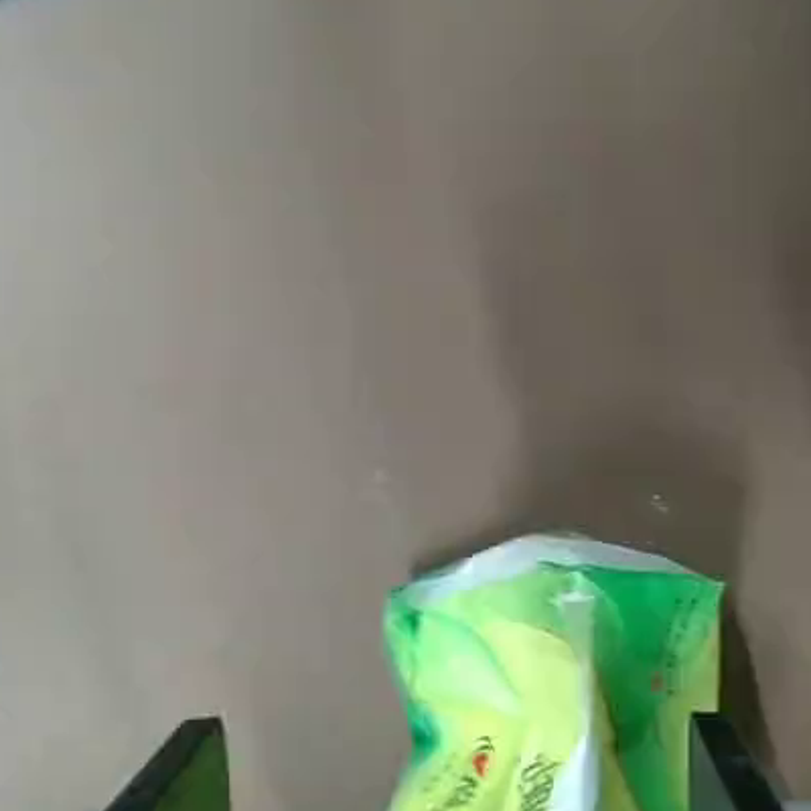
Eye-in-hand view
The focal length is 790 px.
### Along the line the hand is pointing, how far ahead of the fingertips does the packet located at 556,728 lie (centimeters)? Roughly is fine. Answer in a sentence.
The gripper's remaining advance to be level with the packet located at 556,728 is 4cm.

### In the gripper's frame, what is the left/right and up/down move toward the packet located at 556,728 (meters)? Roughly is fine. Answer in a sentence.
The alignment correction needed for the packet located at 556,728 in the gripper's own frame is 0.02m to the right and 0.02m down.

